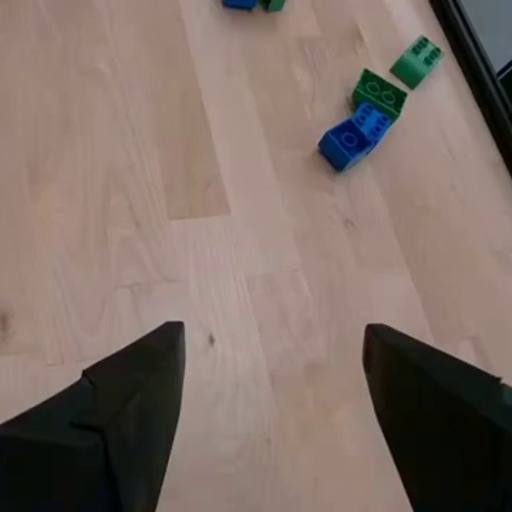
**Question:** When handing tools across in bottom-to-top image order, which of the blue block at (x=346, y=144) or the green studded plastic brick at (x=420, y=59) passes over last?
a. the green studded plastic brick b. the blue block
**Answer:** a. the green studded plastic brick

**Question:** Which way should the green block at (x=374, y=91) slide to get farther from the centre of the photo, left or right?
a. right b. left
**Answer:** a. right

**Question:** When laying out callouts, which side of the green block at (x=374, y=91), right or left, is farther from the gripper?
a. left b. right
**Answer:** b. right

